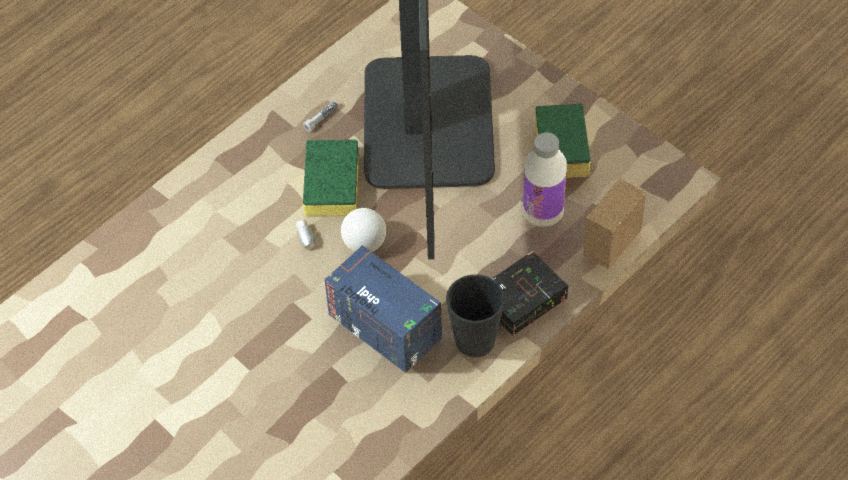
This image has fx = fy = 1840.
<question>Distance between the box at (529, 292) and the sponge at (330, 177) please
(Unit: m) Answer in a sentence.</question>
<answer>The straight-line distance between the box at (529, 292) and the sponge at (330, 177) is 0.3 metres.</answer>
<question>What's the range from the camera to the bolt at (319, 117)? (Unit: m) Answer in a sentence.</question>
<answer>From the lens, the bolt at (319, 117) is about 2.4 metres away.</answer>
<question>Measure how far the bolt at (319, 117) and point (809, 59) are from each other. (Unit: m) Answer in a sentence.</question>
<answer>The straight-line distance between the bolt at (319, 117) and point (809, 59) is 1.2 metres.</answer>
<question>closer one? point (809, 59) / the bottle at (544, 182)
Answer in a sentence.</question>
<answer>Depth-wise, of point (809, 59) and the bottle at (544, 182), the nearer is the bottle at (544, 182).</answer>
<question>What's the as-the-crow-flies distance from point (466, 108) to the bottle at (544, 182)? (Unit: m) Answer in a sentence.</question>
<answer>The segment joining point (466, 108) and the bottle at (544, 182) has a length of 0.2 metres.</answer>
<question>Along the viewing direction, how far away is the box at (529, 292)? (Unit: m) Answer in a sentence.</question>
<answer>The camera sees the box at (529, 292) at a depth of 2.2 metres.</answer>
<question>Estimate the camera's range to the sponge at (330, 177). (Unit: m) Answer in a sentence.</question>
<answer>The estimated depth of the sponge at (330, 177) from the camera is 2.4 metres.</answer>
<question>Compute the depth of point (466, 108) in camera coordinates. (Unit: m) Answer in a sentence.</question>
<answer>Relative to the camera, point (466, 108) sits at a depth of 2.4 metres.</answer>
